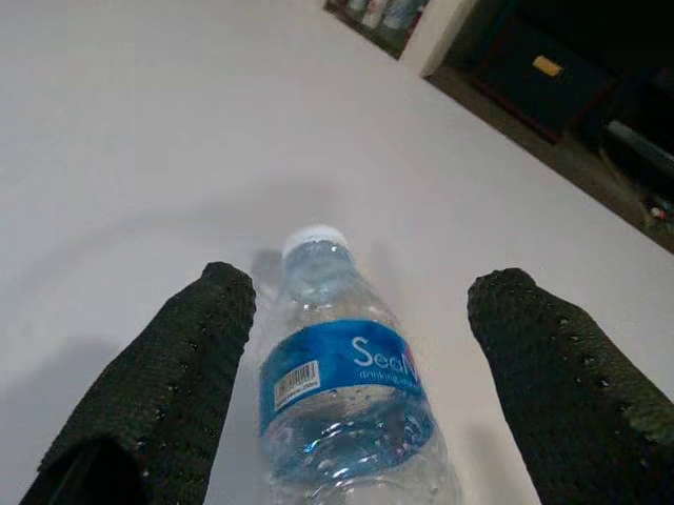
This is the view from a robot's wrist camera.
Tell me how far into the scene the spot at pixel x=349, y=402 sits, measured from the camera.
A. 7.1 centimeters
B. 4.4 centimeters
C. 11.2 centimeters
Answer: C.
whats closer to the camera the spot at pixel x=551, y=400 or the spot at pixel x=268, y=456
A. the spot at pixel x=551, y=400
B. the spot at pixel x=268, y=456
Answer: A.
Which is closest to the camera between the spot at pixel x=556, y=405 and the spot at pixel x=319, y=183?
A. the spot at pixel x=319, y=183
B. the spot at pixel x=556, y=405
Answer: B.
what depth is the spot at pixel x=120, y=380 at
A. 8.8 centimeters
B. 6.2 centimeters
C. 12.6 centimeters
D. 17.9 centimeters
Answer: B.
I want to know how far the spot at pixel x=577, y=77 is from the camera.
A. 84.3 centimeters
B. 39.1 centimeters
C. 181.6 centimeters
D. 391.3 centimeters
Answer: A.
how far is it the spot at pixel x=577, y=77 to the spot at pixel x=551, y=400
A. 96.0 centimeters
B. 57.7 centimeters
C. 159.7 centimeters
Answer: A.
